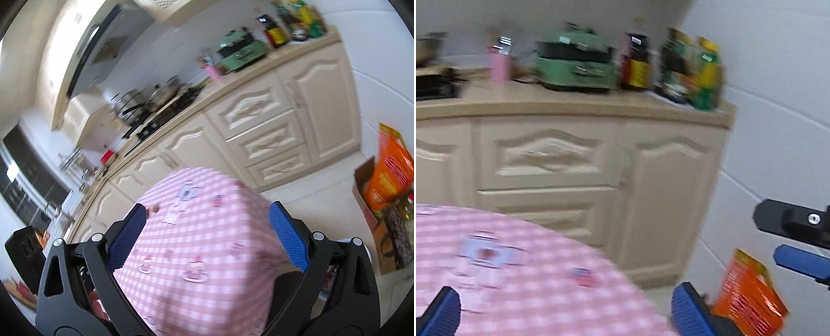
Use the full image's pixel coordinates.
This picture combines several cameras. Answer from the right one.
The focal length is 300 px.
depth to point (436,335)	7.2 cm
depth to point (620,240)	105.3 cm
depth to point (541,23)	115.7 cm
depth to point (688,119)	95.3 cm
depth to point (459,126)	69.1 cm
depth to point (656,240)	112.2 cm
